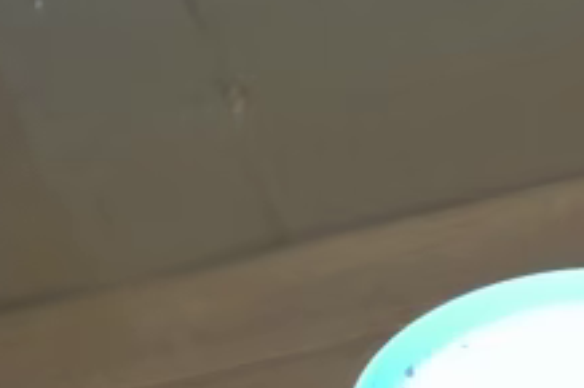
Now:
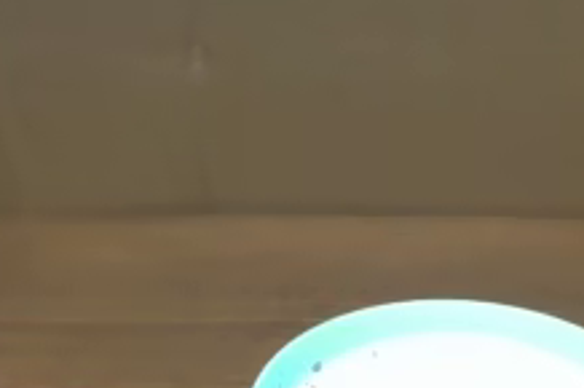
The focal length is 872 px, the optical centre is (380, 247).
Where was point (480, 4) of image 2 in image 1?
out of view
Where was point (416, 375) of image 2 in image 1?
[508, 358]
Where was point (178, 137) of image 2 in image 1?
[236, 180]
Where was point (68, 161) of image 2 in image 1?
[141, 228]
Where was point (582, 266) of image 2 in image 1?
out of view
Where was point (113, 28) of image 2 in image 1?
[151, 92]
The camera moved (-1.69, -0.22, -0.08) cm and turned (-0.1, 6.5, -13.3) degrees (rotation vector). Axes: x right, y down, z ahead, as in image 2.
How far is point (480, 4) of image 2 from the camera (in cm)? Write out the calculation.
Same point in image 1: out of view, so can't triangulate
Depth by eye: about 56.6 cm
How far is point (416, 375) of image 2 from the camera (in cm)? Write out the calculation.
Same point in image 1: (508, 358)
Lens distortion: small
Without the rotation = (508, 358) rotated by (0.1, -6.5, 13.3) degrees = (381, 370)
Shift in x = 381 - 416 = -35 px
Pixels from centre = 381 - 380 = 1 px
Depth = (focal length * move right - pixels from centre * move ahead) / shift = (872 * (-1.69) - 1 * (-0.08)) / (-35) = (-1473.68 - (-0.08)) / (-35) = -1473.6 / (-35) = 42.1 cm
